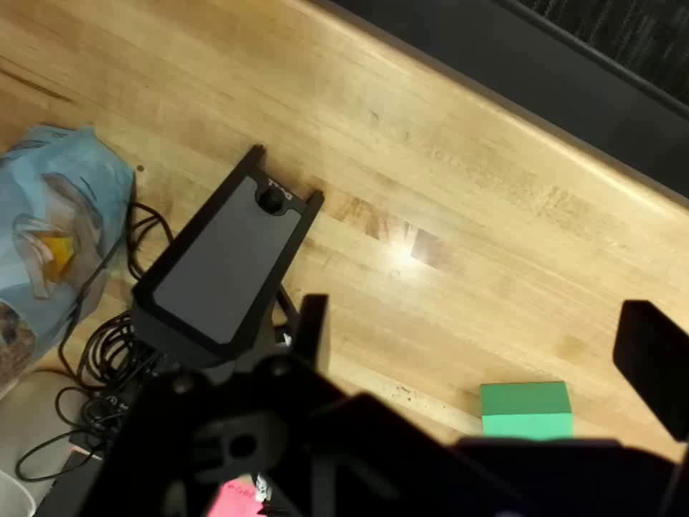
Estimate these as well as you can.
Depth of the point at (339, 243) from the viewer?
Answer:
Estimated at 423 mm.
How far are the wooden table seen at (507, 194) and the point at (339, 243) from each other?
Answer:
Just about 136 mm.
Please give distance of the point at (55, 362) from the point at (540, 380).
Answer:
roughly 490 mm
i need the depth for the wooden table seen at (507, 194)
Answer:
The depth is 371 mm.
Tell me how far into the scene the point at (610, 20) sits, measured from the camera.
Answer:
The depth is 1129 mm.
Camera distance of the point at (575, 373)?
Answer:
That's 448 mm.
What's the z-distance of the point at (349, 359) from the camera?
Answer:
The point at (349, 359) sits about 489 mm away.
